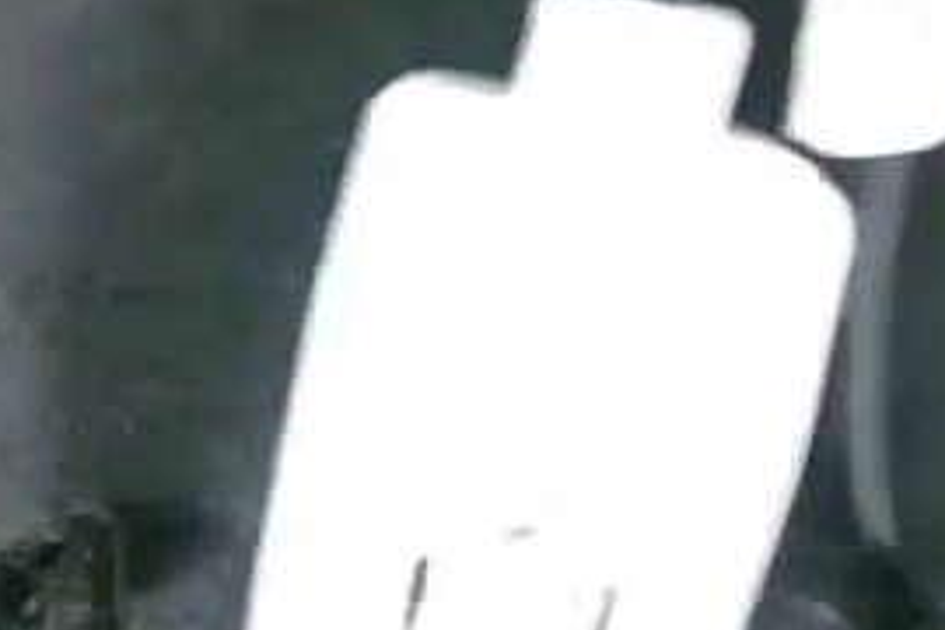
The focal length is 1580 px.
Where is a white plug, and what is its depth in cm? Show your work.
Pixel: (540, 484)
Opposite edges: (295, 377), (794, 488)
Size in the image = sqrt((794 - 295)^2 + (488 - 377)^2) = 511 px
Actual size ≈ 3.0 cm
Distance from the camera = focal length * actual size / size in the image = 1580 * 3.0 / 511 = 9.3 cm
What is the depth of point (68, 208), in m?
0.11
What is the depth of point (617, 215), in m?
0.09
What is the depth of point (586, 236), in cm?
9.1
